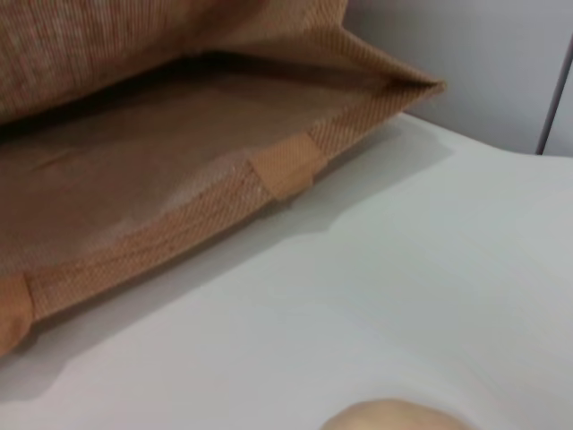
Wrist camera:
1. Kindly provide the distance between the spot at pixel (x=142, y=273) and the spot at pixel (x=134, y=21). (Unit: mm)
I get 144 mm.
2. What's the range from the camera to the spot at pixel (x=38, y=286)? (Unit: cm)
The spot at pixel (x=38, y=286) sits about 24 cm away.
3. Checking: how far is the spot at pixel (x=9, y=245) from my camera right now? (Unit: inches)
About 10 in from the camera.
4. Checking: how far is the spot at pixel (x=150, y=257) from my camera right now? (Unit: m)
Roughly 0.26 m.
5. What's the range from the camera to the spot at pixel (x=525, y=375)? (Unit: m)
The depth is 0.21 m.
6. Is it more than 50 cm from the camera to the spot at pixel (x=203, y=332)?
no
